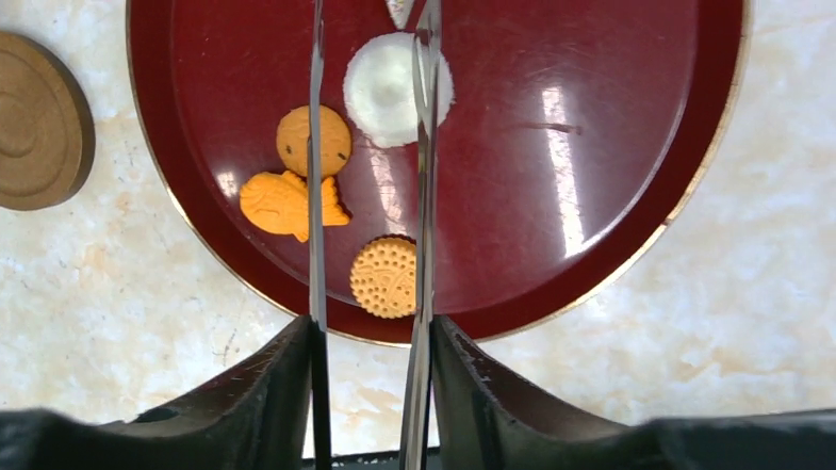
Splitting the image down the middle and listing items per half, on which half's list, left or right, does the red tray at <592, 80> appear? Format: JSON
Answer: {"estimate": "right"}
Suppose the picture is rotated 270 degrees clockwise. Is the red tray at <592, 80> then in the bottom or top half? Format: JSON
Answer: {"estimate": "top"}
